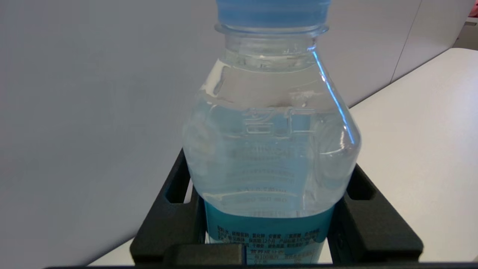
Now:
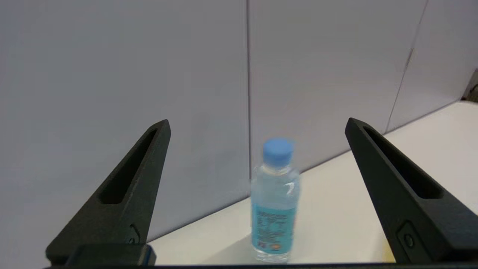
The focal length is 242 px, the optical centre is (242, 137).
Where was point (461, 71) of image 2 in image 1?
[460, 14]
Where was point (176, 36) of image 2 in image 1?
out of view
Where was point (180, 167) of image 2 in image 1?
[100, 138]
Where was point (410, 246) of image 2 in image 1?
on the gripper
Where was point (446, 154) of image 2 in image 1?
[466, 106]
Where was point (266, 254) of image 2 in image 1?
out of view
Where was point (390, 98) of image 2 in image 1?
[400, 38]
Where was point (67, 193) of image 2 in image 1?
out of view
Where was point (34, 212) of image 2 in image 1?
out of view
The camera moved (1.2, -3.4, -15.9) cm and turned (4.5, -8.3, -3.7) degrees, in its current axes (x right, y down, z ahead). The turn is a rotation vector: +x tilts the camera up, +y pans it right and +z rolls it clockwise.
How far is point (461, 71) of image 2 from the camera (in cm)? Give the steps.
Same point in image 1: (460, 14)
Lens distortion: small
With the camera's turn undone = (460, 14) rotated by (-4.5, 8.3, 3.7) degrees = (531, 37)
Shift in x = 531 - 461 = 70 px
Pixels from centre = 531 - 242 = 289 px
Depth = (focal length * move right - pixels from centre * move ahead) / shift = (242 * 1.2 - 289 * (-15.9)) / 70 = (290.4 - (-4595.1)) / 70 = 4885.5 / 70 = 69.8 cm
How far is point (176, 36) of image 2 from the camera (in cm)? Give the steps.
Same point in image 1: out of view, so can't triangulate
Depth by eye: about 26.7 cm
